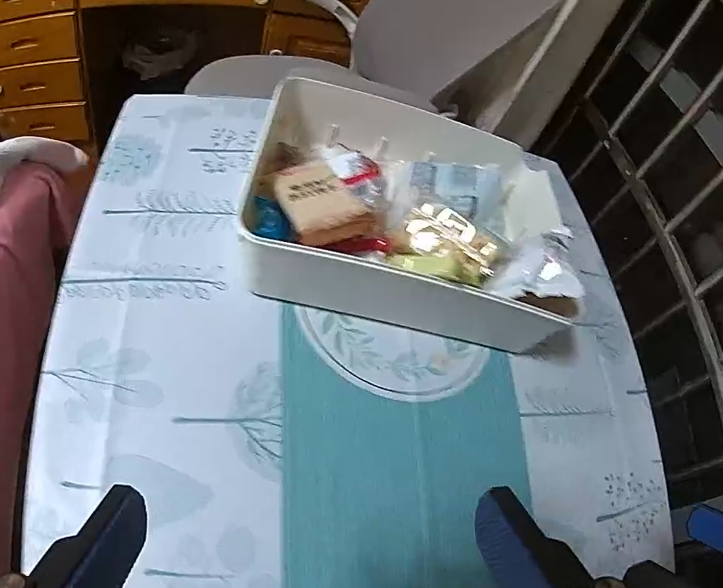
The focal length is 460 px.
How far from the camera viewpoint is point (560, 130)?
0.868 metres

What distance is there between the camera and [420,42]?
29.84 inches

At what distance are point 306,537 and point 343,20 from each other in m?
1.064

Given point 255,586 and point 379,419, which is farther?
point 379,419

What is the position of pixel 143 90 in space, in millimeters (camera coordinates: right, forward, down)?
(-713, 1358, -734)

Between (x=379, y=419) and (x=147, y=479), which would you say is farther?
(x=379, y=419)

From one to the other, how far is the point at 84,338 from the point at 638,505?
57.4 cm

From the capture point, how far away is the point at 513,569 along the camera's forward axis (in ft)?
0.282

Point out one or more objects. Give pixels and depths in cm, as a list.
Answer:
- grey office chair [459,11]: 68.3 cm
- tan box [324,202]: 37.3 cm
- white rectangular bin [384,299]: 38.3 cm

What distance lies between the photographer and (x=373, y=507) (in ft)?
1.072

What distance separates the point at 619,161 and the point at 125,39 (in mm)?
1441

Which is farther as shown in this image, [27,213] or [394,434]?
[27,213]

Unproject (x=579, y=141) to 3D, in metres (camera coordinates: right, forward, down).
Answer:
(0.435, 0.812, -0.315)

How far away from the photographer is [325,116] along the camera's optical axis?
1.621 ft

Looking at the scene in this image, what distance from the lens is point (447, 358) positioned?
420 mm

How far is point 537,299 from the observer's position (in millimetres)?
379

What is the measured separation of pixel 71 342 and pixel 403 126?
405 mm

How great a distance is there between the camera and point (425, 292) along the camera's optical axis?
365 mm
